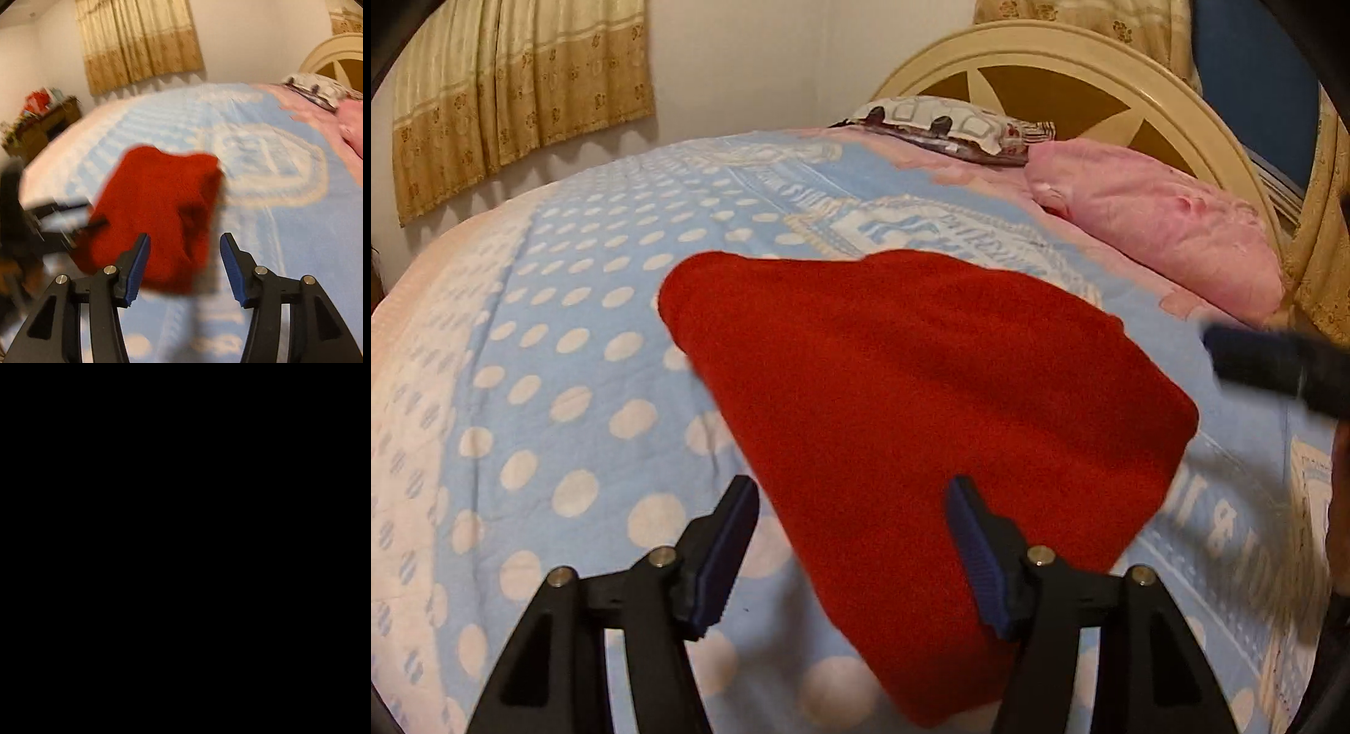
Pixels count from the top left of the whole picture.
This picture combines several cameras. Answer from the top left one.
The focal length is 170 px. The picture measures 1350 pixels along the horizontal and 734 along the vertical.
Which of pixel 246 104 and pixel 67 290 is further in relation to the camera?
pixel 246 104

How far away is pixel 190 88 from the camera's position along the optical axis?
3.527 ft

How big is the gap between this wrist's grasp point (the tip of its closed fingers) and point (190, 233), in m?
0.08

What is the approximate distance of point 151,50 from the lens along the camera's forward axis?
61.15 inches

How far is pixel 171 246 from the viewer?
0.579 feet

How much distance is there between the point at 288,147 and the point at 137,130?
47.8 cm

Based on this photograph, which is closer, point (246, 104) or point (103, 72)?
point (246, 104)

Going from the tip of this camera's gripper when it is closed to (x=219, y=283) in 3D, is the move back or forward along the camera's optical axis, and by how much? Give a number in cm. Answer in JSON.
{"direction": "forward", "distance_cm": 3.3}

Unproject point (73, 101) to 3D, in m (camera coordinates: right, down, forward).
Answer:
(-1.523, -1.157, 1.890)

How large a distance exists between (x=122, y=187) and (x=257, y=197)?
0.726ft

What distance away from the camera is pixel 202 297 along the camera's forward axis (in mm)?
149

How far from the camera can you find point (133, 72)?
172.0 cm

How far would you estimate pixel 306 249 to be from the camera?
0.532 feet

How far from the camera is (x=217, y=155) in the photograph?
0.37m

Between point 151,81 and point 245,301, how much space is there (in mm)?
2256

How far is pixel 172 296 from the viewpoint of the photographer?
6.03 inches

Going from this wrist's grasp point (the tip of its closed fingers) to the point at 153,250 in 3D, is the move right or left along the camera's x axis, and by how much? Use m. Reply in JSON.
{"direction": "left", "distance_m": 0.033}

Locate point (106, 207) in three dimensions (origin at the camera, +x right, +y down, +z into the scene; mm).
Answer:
(-112, 38, 238)

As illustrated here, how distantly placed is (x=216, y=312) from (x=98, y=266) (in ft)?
0.47

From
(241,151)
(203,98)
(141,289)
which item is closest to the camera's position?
(141,289)

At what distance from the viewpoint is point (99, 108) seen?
1213 millimetres

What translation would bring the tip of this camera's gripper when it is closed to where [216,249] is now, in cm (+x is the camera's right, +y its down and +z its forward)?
(4.1, 4.0, 7.3)

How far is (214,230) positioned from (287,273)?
4.53 inches

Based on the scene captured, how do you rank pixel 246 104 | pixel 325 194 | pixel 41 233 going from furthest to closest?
pixel 246 104 → pixel 325 194 → pixel 41 233

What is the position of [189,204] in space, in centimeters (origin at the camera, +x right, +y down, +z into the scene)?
(1.0, 3.0, 21.9)

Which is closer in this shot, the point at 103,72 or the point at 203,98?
the point at 203,98

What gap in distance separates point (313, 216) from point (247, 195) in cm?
11.7
